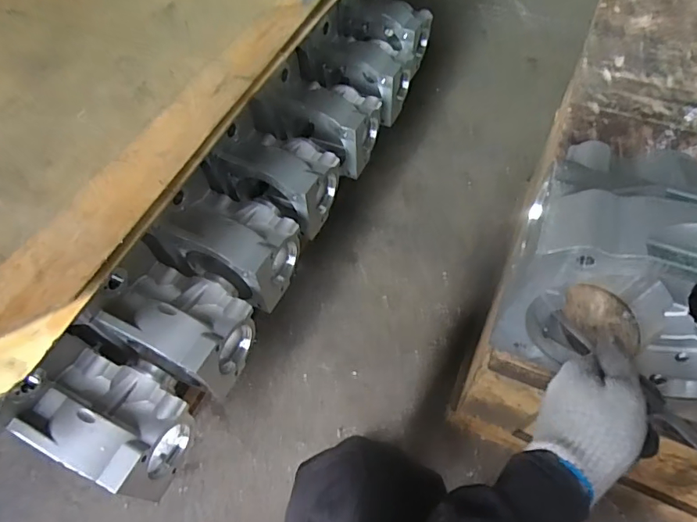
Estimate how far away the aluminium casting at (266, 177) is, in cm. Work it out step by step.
Opposite edges: (216, 143), (331, 207)
Physical span ≈ 23.2 cm
Span in pixels = √((331 - 216)² + (207 - 143)²) = 132 px
Focal length ≈ 490 px
Depth = focal length × physical span / span in pixels = 490 × 23.2 / 132 = 86.1 cm
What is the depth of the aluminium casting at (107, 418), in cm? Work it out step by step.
Opposite edges: (7, 397), (169, 486)
Physical span ≈ 24.5 cm
Span in pixels = √((169 - 7)² + (486 - 397)²) = 185 px
Depth = focal length × physical span / span in pixels = 490 × 24.5 / 185 = 64.9 cm
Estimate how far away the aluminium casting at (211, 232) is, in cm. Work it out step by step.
Opposite edges: (158, 216), (290, 281)
Physical span ≈ 23.5 cm
Span in pixels = √((290 - 158)² + (281 - 216)²) = 147 px
Depth = focal length × physical span / span in pixels = 490 × 23.5 / 147 = 78.3 cm
